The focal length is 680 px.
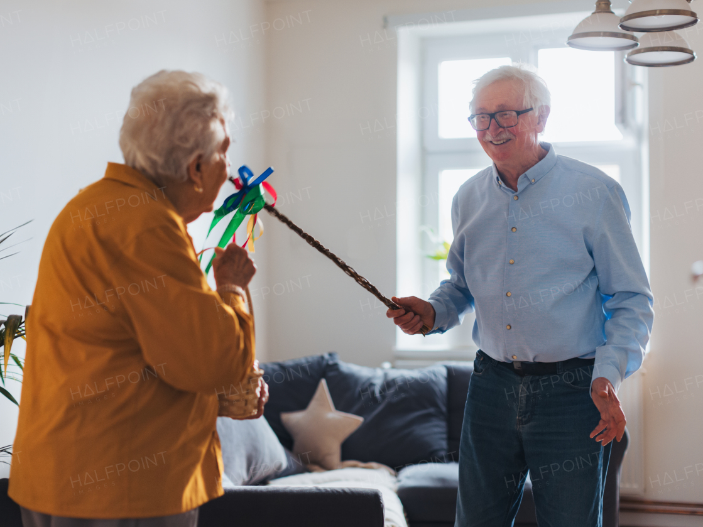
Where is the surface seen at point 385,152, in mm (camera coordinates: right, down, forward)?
(191, -625, 3798)

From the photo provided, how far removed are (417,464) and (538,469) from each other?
1.59 m

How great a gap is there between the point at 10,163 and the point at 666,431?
3179 millimetres

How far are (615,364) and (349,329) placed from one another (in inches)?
97.5

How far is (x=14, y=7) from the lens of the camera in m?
2.09

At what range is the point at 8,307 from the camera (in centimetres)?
207

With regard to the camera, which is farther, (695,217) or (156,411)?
(695,217)

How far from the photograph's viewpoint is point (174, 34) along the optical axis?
3.02 m

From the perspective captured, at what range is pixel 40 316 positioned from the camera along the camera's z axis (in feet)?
3.65

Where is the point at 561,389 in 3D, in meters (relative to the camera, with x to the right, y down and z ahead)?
(0.48, 0.29, 1.53)

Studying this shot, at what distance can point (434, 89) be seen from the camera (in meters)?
4.03

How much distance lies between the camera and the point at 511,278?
1.64 m

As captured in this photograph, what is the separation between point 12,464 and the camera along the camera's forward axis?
1.15 meters

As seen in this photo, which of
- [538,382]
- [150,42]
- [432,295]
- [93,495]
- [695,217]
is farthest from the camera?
[695,217]

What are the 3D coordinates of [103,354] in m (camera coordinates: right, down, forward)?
(-0.39, 0.14, 1.07)

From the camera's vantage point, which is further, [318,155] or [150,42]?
[318,155]

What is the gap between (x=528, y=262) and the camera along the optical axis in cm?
162

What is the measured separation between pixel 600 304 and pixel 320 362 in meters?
1.97

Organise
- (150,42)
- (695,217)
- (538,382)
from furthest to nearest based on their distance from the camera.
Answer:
(695,217) > (150,42) > (538,382)

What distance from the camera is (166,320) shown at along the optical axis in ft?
3.42

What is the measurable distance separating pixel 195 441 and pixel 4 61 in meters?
1.50

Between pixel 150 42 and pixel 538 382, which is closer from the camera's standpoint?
pixel 538 382

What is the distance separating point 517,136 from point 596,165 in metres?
2.36
